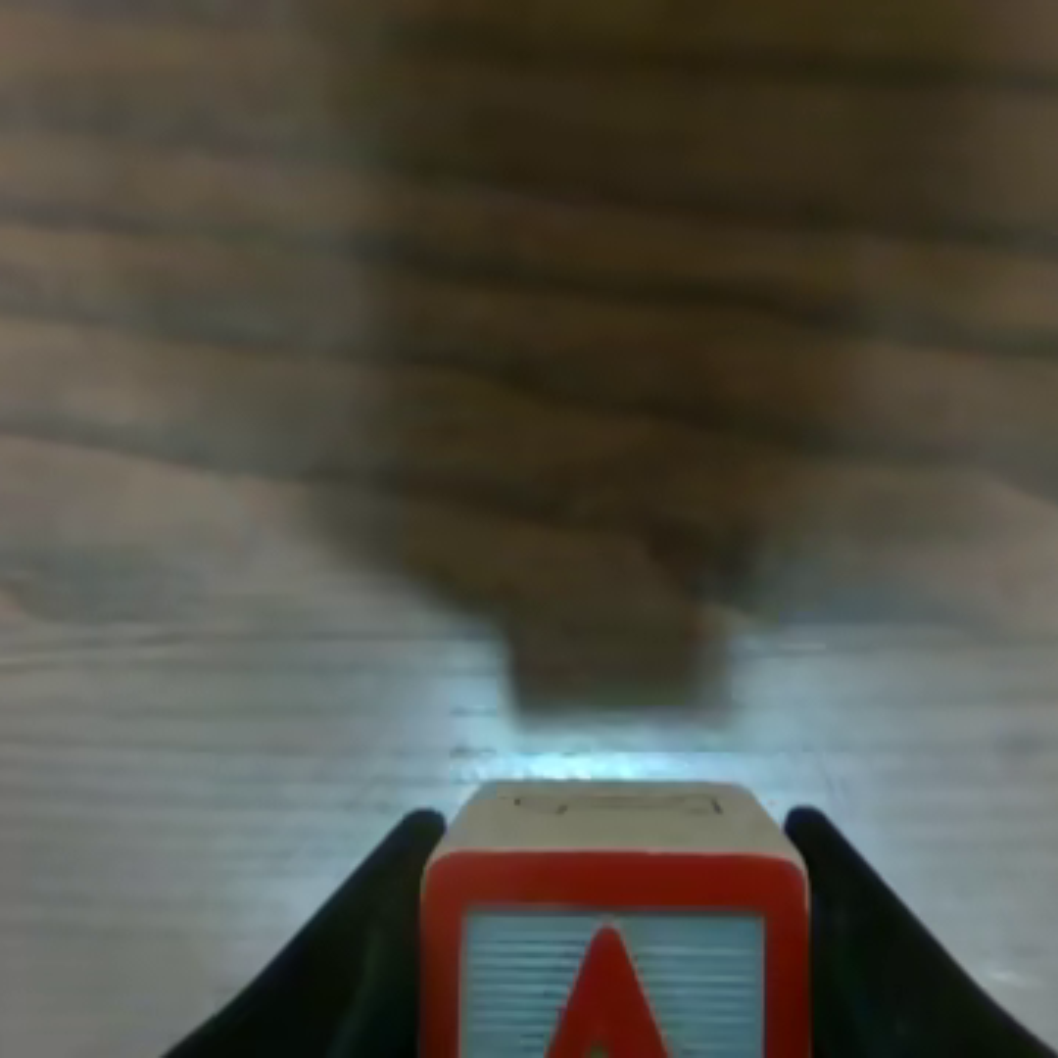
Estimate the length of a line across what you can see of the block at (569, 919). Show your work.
True span ~ 2.9 cm
Opposite edges: (421, 919), (806, 919)
Span in the image = 806 - 421 = 385 px
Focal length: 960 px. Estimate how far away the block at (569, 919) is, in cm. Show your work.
Depth = focal length * true span / span in the image = 960 * 2.9 / 385 = 7.2 cm
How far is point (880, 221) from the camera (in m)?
0.10
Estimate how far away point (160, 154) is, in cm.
10.3
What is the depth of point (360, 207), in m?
0.10
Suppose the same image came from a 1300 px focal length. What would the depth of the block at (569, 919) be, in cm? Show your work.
Depth = focal length * true span / span in the image = 1300 * 2.9 / 385 = 9.8 cm
